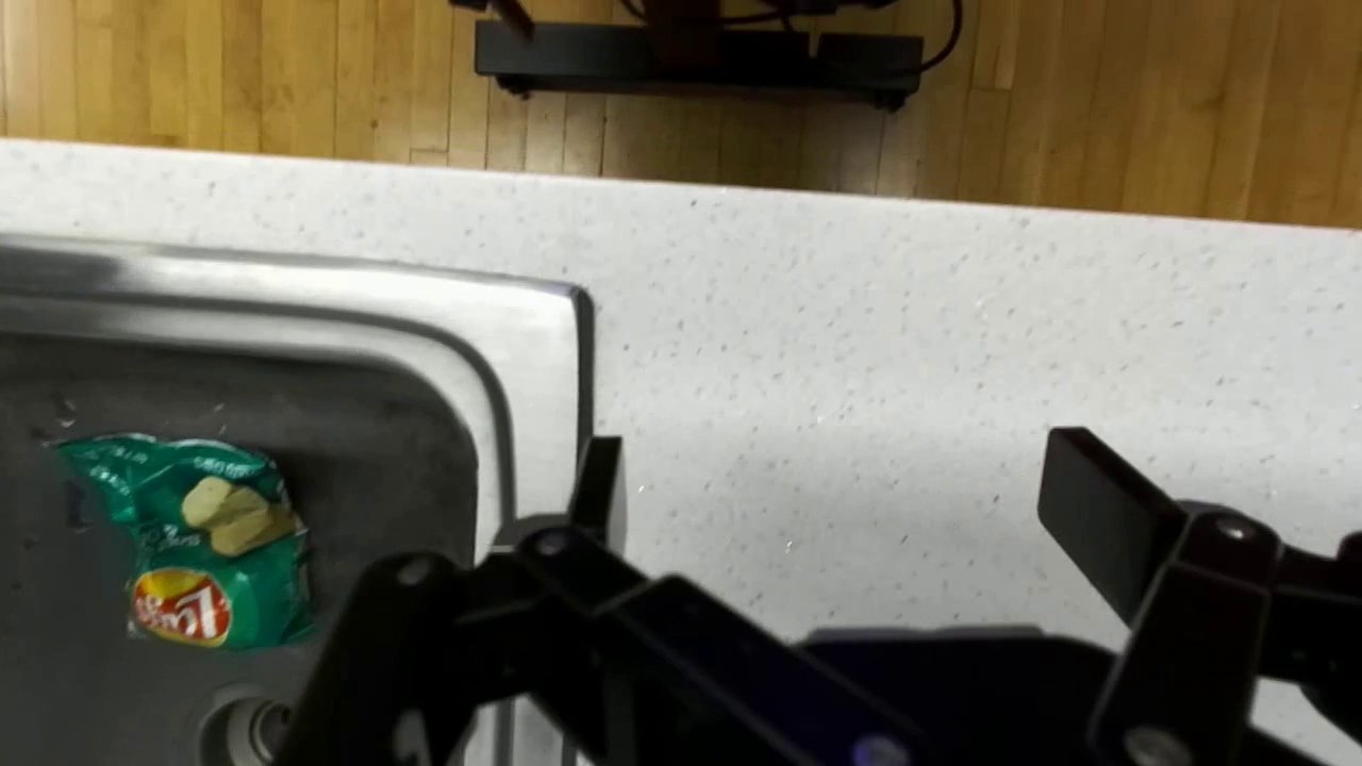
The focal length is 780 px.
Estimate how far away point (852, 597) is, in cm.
32.5
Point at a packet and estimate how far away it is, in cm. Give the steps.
Position in the image: (219, 576)
Opposite edges: (178, 442), (187, 644)
Size in the image = √((187 - 178)² + (644 - 442)²) = 202 px
Physical size ≈ 11.4 cm
Depth = focal length · physical size / size in the image = 780 · 11.4 / 202 = 44.0 cm
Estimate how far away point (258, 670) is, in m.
0.491
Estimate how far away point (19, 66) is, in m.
1.208
